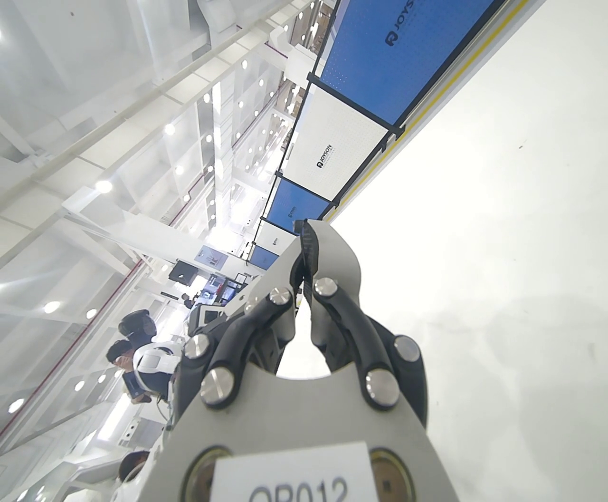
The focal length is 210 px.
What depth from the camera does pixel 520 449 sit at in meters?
0.12

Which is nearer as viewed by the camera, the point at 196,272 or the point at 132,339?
the point at 132,339

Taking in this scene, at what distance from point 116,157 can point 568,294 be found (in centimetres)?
403.1

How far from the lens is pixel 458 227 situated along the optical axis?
229mm

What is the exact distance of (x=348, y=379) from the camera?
0.202 feet

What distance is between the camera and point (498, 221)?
190 mm

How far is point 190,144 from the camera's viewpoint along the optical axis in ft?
14.16

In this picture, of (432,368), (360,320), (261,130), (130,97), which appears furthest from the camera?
(261,130)

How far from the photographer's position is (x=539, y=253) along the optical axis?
0.498 feet

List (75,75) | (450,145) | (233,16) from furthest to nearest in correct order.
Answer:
(233,16), (75,75), (450,145)

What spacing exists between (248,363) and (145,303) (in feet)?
20.09

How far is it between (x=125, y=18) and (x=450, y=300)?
4452 mm

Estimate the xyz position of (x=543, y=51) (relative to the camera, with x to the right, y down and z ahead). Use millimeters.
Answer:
(237, -193, 222)

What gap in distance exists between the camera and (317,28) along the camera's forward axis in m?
4.95

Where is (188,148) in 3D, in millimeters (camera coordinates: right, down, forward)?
(-2665, -1779, 4322)

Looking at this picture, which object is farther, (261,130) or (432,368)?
(261,130)

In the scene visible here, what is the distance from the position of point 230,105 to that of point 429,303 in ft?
18.10

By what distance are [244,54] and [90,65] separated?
234.7cm

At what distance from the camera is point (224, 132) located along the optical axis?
187.21 inches

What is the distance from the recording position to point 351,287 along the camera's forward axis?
0.10 m

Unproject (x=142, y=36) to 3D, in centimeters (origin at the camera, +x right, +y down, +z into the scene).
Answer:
(-239.4, -269.9, 286.4)

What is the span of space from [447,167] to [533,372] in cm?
24.3

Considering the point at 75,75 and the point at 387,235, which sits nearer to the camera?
the point at 387,235
